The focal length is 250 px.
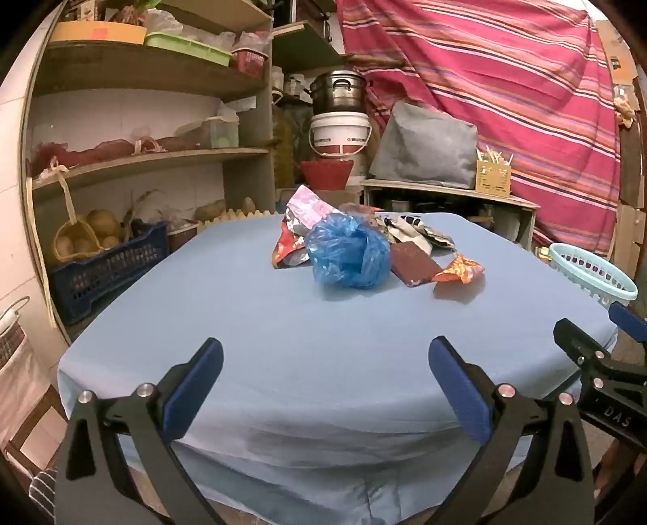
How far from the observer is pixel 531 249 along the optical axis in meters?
1.139

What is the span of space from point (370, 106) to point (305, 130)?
1.307 ft

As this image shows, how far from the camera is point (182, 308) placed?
26.0cm

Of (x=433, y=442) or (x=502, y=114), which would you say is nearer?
(x=433, y=442)

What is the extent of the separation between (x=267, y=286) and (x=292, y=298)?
0.154 feet

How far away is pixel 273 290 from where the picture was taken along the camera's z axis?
297mm

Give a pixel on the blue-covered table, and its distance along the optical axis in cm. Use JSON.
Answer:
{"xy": [283, 323], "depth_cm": 23.7}

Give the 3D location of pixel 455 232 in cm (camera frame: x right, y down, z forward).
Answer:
(29.5, -7.4, 50.0)

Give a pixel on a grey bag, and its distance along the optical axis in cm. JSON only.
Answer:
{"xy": [425, 145], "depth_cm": 90.1}

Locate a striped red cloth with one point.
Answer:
[506,81]

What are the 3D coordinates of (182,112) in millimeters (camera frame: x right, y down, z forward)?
(-542, -589, 704)

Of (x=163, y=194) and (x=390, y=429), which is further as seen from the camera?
(x=163, y=194)

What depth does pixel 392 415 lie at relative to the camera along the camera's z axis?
5.70 inches

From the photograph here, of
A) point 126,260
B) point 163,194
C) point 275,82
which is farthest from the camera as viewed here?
point 275,82

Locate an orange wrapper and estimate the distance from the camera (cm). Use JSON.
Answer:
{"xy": [459, 269], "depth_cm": 28.8}

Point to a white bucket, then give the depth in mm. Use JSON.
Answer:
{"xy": [340, 129], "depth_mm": 1050}

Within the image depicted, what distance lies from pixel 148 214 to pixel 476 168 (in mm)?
1223

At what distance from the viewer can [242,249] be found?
0.439 meters

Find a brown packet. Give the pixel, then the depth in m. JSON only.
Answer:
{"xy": [415, 265], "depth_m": 0.313}

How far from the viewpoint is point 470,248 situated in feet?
1.348

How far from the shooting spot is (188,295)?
11.40 inches

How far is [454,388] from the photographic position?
7.9 cm

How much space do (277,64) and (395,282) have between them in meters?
1.402
